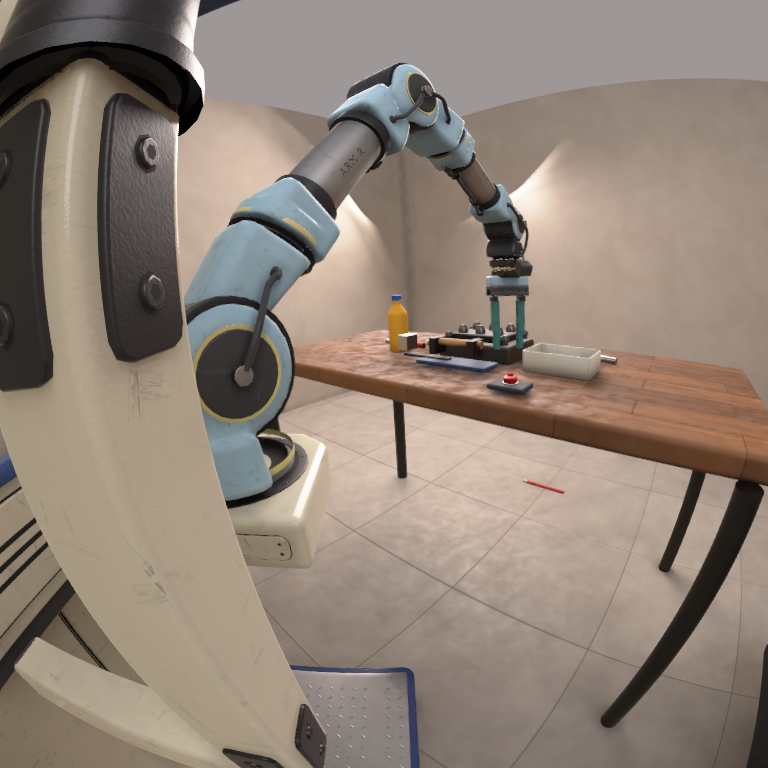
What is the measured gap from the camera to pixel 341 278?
344.9 centimetres

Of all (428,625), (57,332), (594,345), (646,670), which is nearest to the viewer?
(57,332)

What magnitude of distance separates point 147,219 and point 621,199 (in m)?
3.325

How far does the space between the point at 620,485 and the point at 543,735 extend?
1427mm

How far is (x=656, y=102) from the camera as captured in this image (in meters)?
1.727

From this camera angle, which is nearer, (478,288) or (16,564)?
(16,564)

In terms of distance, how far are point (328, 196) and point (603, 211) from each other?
3.091m

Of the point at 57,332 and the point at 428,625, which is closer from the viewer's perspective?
the point at 57,332

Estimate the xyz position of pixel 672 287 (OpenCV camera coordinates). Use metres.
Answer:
(2.270, -0.759, 2.184)

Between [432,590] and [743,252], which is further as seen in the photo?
[743,252]

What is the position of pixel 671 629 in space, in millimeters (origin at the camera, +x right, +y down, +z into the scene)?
(549, 468, 430)

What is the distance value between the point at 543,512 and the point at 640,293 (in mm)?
2065

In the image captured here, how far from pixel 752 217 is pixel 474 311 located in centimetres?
282.6

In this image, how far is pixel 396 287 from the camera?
3.997 m

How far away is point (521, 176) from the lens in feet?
9.321

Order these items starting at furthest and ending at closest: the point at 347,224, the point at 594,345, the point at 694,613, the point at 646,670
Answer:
the point at 347,224
the point at 594,345
the point at 646,670
the point at 694,613

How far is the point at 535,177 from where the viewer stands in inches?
108.30

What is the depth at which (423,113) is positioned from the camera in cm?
36.8

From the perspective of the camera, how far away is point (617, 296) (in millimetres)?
2551

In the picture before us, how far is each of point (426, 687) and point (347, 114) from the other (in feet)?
4.157

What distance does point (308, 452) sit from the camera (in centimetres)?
35.3

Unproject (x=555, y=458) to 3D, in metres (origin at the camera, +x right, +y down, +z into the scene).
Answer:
(1.047, 0.455, 2.037)

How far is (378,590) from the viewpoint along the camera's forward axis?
3.952 ft
